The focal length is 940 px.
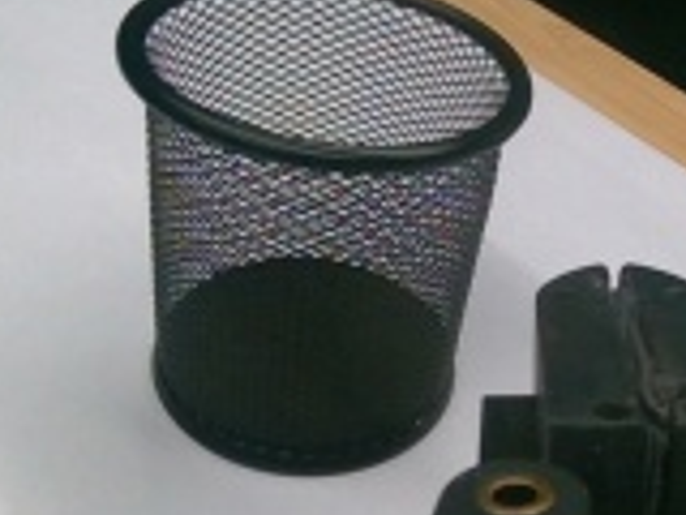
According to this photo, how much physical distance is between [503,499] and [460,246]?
0.496ft

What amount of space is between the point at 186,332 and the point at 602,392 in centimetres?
16.8

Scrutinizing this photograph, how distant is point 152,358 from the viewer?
0.273m

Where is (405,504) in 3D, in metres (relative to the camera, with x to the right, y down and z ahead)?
(0.017, 0.063, 0.239)

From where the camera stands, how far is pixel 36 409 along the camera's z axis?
25.5 centimetres

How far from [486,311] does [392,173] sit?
0.125 meters

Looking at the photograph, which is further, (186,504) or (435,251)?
(186,504)

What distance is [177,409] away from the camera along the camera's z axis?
0.831ft

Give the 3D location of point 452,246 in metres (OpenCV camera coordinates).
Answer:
(0.026, -0.002, 0.215)

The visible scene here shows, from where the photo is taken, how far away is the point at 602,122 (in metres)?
0.406

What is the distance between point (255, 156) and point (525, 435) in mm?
113

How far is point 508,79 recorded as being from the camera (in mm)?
214

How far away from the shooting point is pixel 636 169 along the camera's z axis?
1.243 feet

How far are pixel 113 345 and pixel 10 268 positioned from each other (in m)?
0.045

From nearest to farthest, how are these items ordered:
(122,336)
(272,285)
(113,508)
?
1. (272,285)
2. (113,508)
3. (122,336)

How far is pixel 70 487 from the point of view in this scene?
0.780ft

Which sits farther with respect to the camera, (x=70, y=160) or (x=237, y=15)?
(x=70, y=160)

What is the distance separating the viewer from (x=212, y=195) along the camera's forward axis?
20.1cm

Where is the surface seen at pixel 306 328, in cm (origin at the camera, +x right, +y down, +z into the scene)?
(-0.7, 1.6, 21.8)

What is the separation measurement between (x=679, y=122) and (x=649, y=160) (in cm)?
8.5

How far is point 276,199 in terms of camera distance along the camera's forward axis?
0.638ft

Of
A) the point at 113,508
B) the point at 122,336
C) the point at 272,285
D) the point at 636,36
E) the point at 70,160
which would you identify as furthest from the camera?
the point at 636,36
